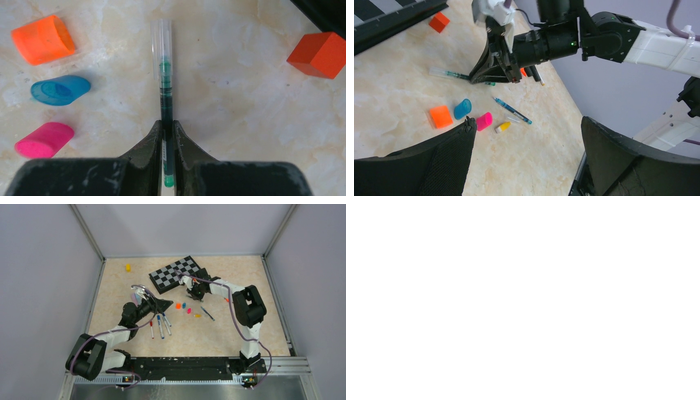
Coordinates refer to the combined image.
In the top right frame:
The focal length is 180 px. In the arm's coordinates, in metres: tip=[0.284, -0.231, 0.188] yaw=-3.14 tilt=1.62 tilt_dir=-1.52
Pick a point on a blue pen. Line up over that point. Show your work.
Blue pen: pixel (512, 110)
Where the gripper would land: (437, 175)
Offset right in the image ~ 0.111 m
Offset up in the image ~ 0.177 m
Image right, in the arm's axes = (cos(yaw), sin(yaw)) = (cos(-3.14), sin(-3.14)) = (-1.000, -0.002)
Image up, in the arm's axes = (-sin(yaw), cos(yaw)) = (0.002, -1.000)
Move = offset right * image right + offset up * image up = 0.111 * (-1.000, -0.002) + 0.177 * (0.002, -1.000) = (-0.111, -0.177) m
Goal = tip + move = (0.284, -0.231) + (-0.111, -0.177) = (0.173, -0.408) m
Length of the move = sqrt((-0.111)**2 + (-0.177)**2) = 0.209 m
Lined up to begin with (within 0.02 m)? 0.209 >= 0.02, so no
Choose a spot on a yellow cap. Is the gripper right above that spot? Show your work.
Yellow cap: pixel (503, 127)
Where the gripper would land: (437, 175)
Offset right in the image ~ 0.087 m
Offset up in the image ~ 0.117 m
Image right, in the arm's axes = (cos(yaw), sin(yaw)) = (cos(-3.14), sin(-3.14)) = (-1.000, -0.002)
Image up, in the arm's axes = (-sin(yaw), cos(yaw)) = (0.002, -1.000)
Move = offset right * image right + offset up * image up = 0.087 * (-1.000, -0.002) + 0.117 * (0.002, -1.000) = (-0.087, -0.117) m
Goal = tip + move = (0.284, -0.231) + (-0.087, -0.117) = (0.197, -0.348) m
Length of the move = sqrt((-0.087)**2 + (-0.117)**2) = 0.146 m
Lined up (within 0.02 m)? 0.146 >= 0.02, so no
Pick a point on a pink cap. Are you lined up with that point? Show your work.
Pink cap: pixel (484, 121)
Where the gripper would land: (437, 175)
Offset right in the image ~ 0.035 m
Offset up in the image ~ 0.096 m
Image right, in the arm's axes = (cos(yaw), sin(yaw)) = (cos(-3.14), sin(-3.14)) = (-1.000, -0.002)
Image up, in the arm's axes = (-sin(yaw), cos(yaw)) = (0.002, -1.000)
Move = offset right * image right + offset up * image up = 0.035 * (-1.000, -0.002) + 0.096 * (0.002, -1.000) = (-0.035, -0.096) m
Goal = tip + move = (0.284, -0.231) + (-0.035, -0.096) = (0.249, -0.327) m
Length of the move = sqrt((-0.035)**2 + (-0.096)**2) = 0.102 m
Lined up (within 0.02 m)? 0.102 >= 0.02, so no
